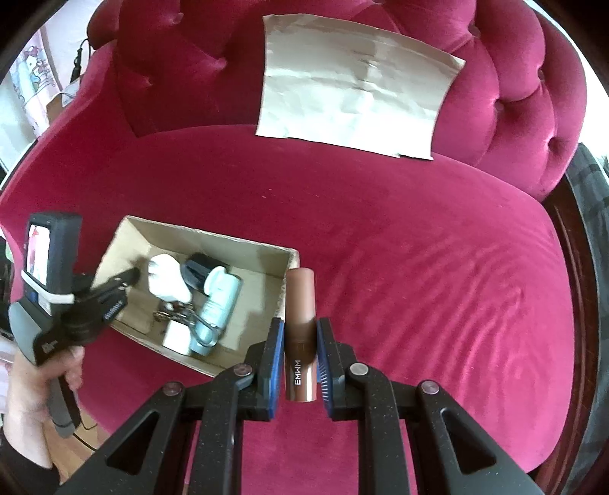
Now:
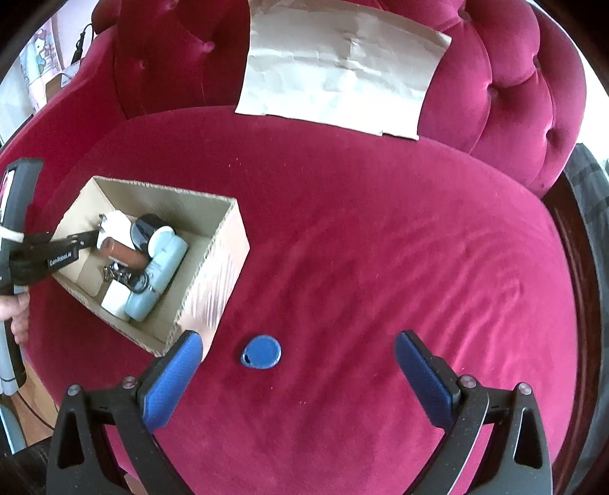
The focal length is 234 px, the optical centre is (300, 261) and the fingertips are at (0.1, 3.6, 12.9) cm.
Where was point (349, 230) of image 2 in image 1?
[379, 258]
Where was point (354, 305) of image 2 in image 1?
[387, 324]
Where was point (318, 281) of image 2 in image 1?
[357, 306]
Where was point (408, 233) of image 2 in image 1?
[427, 256]
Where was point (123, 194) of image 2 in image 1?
[164, 234]
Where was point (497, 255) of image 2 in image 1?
[501, 268]
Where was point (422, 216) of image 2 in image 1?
[439, 239]
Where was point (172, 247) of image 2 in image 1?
[228, 285]
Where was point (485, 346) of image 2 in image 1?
[491, 348]
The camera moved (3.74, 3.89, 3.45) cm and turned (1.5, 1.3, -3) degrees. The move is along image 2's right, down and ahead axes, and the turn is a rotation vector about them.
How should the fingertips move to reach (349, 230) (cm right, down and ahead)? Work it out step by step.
Same point in image 1: (379, 258)
Lens distortion: small
With the camera's turn undone = (379, 258) rotated by (-1.5, -1.3, 3) degrees = (373, 268)
Disparity in y = 268 - 230 = 38 px
Pixels from centre = 268 - 261 = 7 px
Depth = (focal length * move down - pixels from centre * move ahead) / disparity = (234 * 3.89 - 7 * 3.45) / 38 = (910.26 - 24.15) / 38 = 886.11 / 38 = 23.3 cm
Right of the camera ~ 5.0 cm
Down from the camera ~ -3.2 cm
From the fingertips = (right, down, depth) - fingertips = (5.0, -3.2, 23.3) - (0.1, 3.6, 12.9) = (4.9, -6.8, 10.4) cm
Is that point where the fingertips would close? no
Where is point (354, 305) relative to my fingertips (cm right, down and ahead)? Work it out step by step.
Same point in image 1: (387, 324)
Lens distortion: too large to triangulate
Estimated depth ~ 19.5 cm
Right of the camera ~ 4.7 cm
Down from the camera ~ 3.7 cm
From the fingertips = (right, down, depth) - fingertips = (4.7, 3.7, 19.5) - (0.1, 3.6, 12.9) = (4.6, 0.1, 6.6) cm
Is that point where the fingertips would close? no
